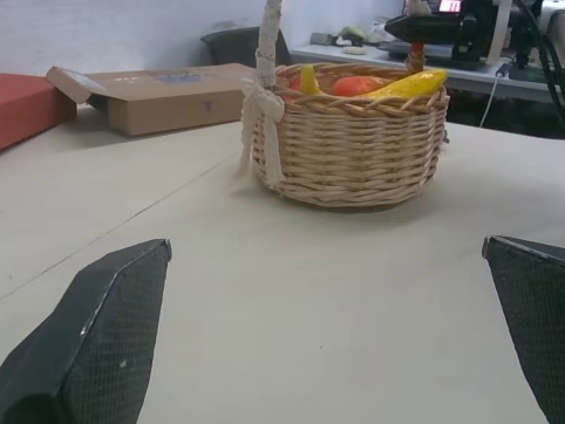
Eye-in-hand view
<question>How distant is the point at <394, 163> from the point at <280, 197>?
A: 61 mm
B: 115 mm</question>
<answer>B: 115 mm</answer>
<question>How distant is the point at <284, 213> from the point at <264, 159>?
A: 16 mm
B: 30 mm
C: 8 mm
D: 58 mm</question>
<answer>D: 58 mm</answer>
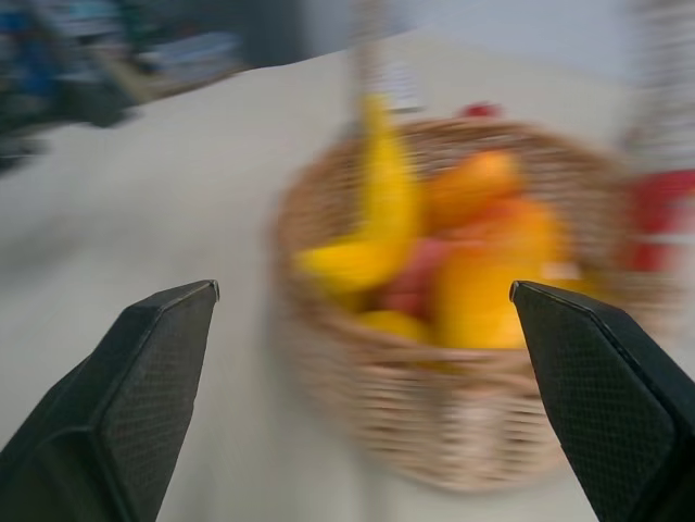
<question>How distant is the point at <477, 165> from the point at <530, 210>?
A: 43 mm
B: 101 mm
C: 28 mm
D: 66 mm</question>
<answer>A: 43 mm</answer>
<question>How distant is the point at <176, 322> from the point at <156, 440>?
A: 4 mm
B: 9 mm
C: 2 mm
D: 20 mm</question>
<answer>D: 20 mm</answer>
